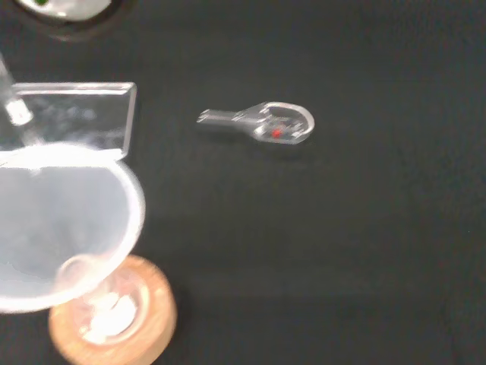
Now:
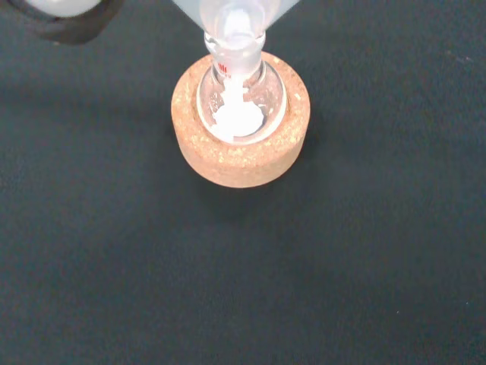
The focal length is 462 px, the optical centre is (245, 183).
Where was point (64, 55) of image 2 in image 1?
out of view
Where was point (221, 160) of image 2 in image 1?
[95, 363]
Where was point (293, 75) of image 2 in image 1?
[154, 273]
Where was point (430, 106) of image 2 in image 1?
[280, 271]
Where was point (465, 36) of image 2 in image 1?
[303, 205]
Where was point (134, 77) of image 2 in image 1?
hidden
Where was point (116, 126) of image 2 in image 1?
[12, 334]
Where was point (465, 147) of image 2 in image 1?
[309, 305]
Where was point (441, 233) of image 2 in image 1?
out of view
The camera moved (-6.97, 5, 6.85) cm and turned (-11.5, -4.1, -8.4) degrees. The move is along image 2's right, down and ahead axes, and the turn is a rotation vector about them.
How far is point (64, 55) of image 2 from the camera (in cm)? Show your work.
Match in image 1: out of view, so can't triangulate
Estimated depth ≈ 30.6 cm
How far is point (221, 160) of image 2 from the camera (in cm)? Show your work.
Match in image 1: (95, 363)
Lens distortion: small
Corrected for the turn = (95, 363) rotated by (11.5, 4.1, 8.4) degrees = (121, 241)
Disparity in x = 121 − 221 = -100 px
Pixels from centre = 121 − 245 = -124 px
Depth = (focal length × move right − pixels from centre × move ahead) / disparity = (462 × (-6.97) − (-124) × 6.85) / (-100) = (-3220.14 − (-849.4)) / (-100) = -2370.74 / (-100) = 23.7 cm
